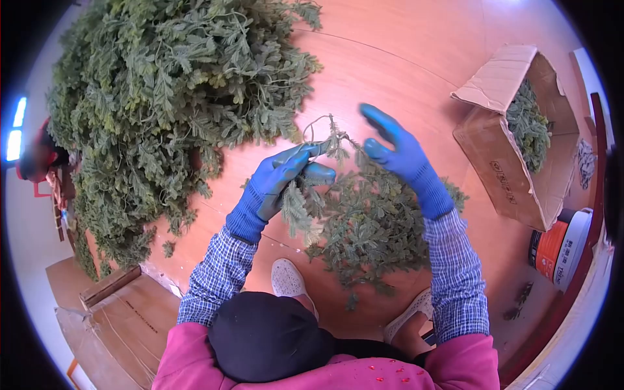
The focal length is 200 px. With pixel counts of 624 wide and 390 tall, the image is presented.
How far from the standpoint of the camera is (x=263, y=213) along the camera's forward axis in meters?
0.294

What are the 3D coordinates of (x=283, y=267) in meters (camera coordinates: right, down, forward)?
(-0.082, 0.195, 0.514)

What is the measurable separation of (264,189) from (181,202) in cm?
47.9

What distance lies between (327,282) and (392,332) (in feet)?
0.862

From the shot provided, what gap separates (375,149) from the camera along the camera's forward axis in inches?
9.62

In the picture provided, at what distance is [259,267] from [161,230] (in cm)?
47.3

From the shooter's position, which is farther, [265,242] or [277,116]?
[265,242]

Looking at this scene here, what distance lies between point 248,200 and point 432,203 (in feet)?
0.877

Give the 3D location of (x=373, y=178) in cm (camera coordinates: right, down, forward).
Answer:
(13.5, -3.8, 43.9)

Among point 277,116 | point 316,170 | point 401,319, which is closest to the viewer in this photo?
point 316,170

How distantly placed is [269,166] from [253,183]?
0.034 meters

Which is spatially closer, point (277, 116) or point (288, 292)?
point (277, 116)

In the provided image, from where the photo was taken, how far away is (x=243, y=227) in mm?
289

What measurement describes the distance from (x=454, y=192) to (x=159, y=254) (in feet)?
3.598

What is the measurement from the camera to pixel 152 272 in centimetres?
70.6

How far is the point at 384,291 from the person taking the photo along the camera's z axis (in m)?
0.502

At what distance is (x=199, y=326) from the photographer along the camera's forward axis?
0.656 feet

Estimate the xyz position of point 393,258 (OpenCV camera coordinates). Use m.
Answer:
(0.180, 0.144, 0.415)

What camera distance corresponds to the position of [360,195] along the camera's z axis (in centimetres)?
46.4

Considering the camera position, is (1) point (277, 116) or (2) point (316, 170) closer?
(2) point (316, 170)

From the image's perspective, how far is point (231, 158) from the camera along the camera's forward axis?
53.1cm

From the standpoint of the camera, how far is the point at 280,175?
27.0cm

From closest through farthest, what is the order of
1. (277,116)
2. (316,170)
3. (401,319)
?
(316,170), (277,116), (401,319)
